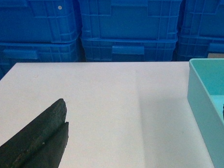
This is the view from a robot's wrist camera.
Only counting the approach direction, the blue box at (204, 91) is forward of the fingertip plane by 19 cm.
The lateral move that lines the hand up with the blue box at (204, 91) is 12 cm to the right.
